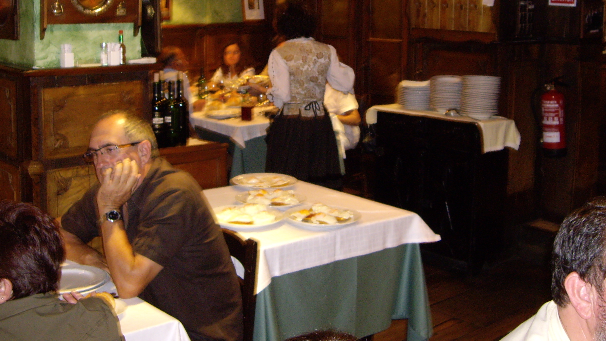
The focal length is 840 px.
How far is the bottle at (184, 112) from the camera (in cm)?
390.0
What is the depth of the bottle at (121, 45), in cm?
348.0
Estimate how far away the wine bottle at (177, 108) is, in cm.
383.0
